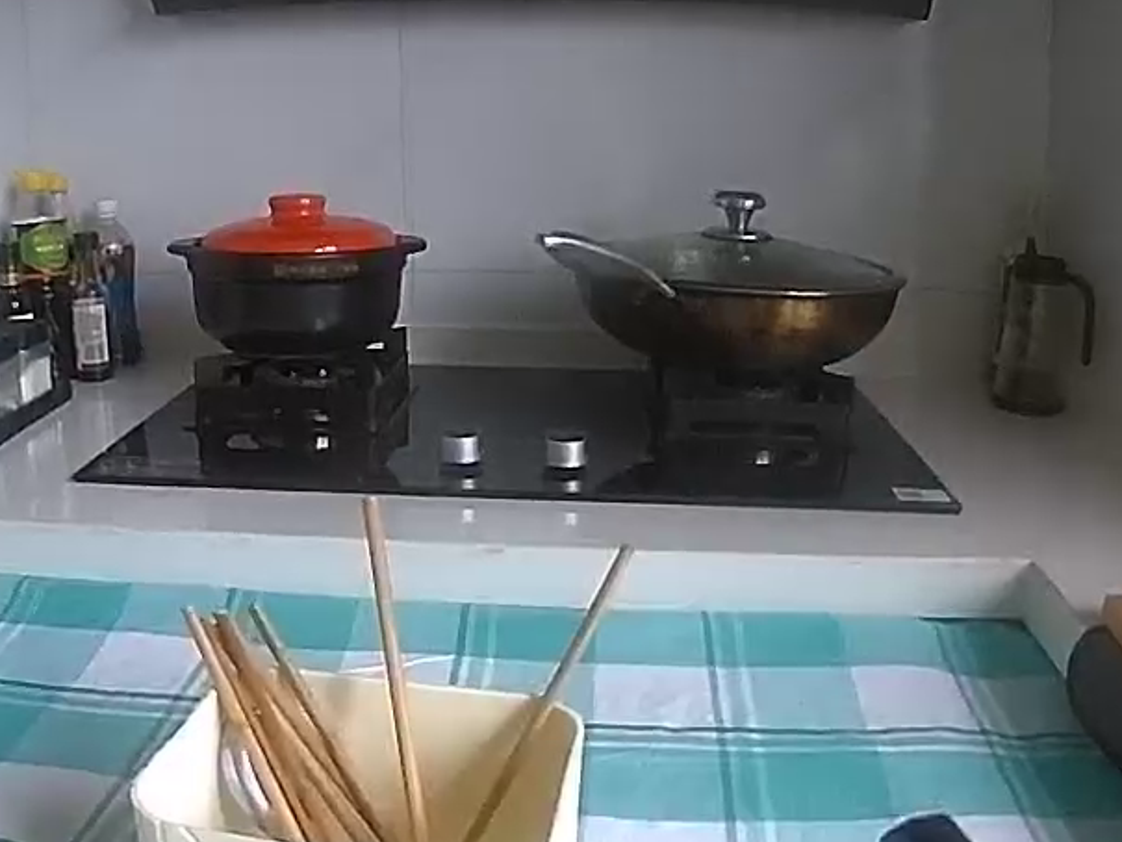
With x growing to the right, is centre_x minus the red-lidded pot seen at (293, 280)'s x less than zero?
no
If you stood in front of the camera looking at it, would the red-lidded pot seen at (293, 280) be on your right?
yes
